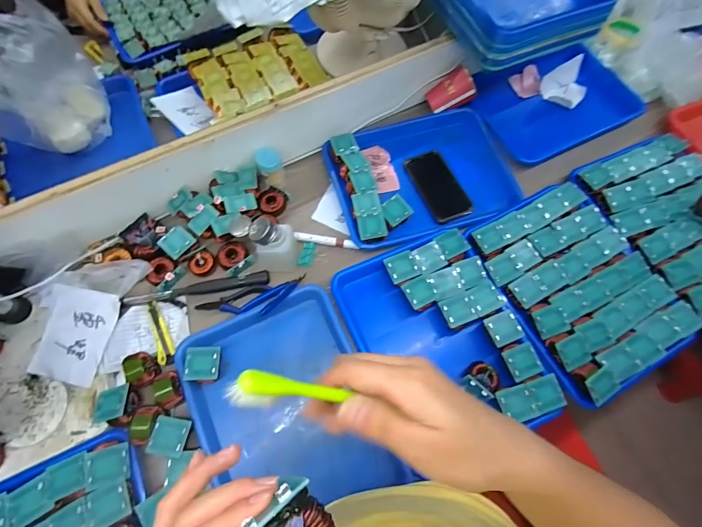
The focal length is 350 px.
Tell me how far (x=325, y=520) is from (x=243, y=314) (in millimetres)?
417

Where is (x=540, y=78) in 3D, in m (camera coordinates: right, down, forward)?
(0.438, -0.427, 0.817)

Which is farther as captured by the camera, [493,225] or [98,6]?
[98,6]

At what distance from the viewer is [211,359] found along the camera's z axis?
0.513m

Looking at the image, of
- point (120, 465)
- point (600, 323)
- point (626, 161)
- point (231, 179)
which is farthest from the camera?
point (626, 161)

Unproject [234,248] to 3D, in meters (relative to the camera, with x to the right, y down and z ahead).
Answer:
(-0.200, -0.026, 0.606)

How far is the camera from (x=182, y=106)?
2.436 feet

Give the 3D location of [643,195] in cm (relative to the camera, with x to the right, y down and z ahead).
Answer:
(55.0, -12.8, 66.6)

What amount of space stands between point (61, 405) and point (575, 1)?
3.546 ft

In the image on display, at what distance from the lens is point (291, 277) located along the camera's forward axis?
612mm

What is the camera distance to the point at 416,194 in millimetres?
688

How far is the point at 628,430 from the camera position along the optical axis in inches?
55.31

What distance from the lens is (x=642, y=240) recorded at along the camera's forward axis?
24.82 inches

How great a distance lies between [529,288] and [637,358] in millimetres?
175

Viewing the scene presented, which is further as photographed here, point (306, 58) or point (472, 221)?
point (306, 58)

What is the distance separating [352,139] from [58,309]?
56.0 cm

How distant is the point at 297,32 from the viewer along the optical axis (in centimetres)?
78.4

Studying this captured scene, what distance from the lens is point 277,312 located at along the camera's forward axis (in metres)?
0.578

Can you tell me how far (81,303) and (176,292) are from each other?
0.129m

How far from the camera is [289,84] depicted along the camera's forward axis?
0.721 metres

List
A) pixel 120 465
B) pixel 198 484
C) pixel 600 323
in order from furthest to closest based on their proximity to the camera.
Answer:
pixel 600 323
pixel 120 465
pixel 198 484

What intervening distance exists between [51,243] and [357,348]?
51.1 centimetres
